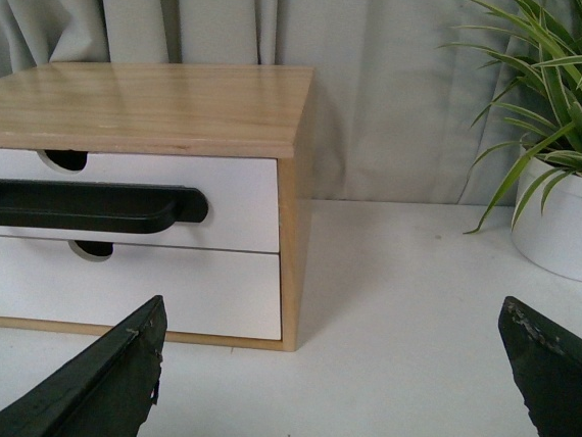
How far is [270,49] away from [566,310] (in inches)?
17.63

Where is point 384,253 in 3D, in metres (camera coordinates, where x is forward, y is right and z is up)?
(0.518, 0.119, -0.045)

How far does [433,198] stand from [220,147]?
0.43 m

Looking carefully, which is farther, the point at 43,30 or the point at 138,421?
the point at 43,30

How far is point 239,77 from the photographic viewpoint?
0.45m

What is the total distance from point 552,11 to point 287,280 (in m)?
0.44

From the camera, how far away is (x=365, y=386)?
0.35m

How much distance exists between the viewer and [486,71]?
0.51 m

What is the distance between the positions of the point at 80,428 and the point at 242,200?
232 millimetres

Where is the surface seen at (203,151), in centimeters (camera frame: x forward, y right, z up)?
(27.9, -6.0, 4.6)

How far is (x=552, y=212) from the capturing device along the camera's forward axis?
0.45m

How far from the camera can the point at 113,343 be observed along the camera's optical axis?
0.08 metres

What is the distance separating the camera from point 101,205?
29.1 centimetres

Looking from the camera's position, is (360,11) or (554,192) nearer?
(554,192)

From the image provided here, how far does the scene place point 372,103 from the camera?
538mm

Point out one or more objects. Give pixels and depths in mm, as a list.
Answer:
- drawer (236, 198): 295 mm

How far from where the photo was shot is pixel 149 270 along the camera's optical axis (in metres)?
0.34

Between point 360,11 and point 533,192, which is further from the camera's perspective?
point 360,11
